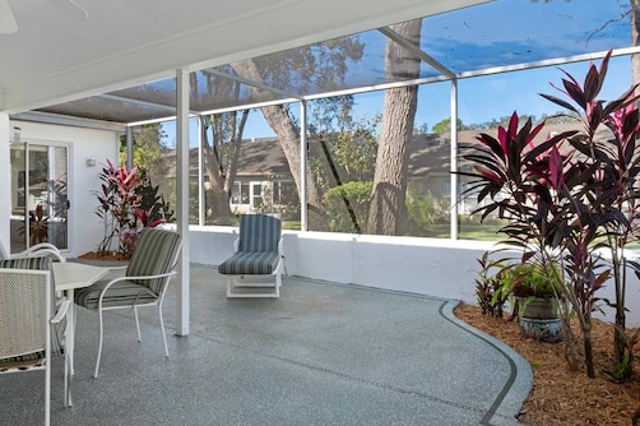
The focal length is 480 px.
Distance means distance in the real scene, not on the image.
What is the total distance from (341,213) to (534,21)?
379cm

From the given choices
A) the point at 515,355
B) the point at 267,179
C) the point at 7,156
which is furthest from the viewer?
the point at 267,179

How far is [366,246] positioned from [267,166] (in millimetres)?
2474

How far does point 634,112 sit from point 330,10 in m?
2.01

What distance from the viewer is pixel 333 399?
9.71 ft

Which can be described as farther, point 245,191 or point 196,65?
point 245,191

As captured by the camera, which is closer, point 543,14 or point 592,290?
point 592,290

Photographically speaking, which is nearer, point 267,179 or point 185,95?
point 185,95

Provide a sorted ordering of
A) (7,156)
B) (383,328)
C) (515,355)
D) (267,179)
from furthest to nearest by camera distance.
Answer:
(267,179) > (7,156) > (383,328) > (515,355)

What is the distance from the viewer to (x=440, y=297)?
5716 millimetres

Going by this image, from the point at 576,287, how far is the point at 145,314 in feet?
12.9

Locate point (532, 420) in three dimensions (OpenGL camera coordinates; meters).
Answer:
(1.17, -1.14, -2.77)

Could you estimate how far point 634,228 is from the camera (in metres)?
3.25

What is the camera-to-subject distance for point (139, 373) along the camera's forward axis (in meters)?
3.32

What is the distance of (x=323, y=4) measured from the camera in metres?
3.31

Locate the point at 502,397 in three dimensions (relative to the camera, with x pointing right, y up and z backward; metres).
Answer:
(1.11, -1.12, -3.03)

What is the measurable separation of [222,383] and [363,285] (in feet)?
11.3

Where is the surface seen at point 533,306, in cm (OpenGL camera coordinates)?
(181, -79, -423)

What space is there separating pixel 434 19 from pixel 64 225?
7447mm

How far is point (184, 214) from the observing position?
4200 millimetres

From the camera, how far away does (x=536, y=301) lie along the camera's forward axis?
13.8 feet

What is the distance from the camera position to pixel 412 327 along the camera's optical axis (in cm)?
456

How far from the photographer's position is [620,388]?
3118mm
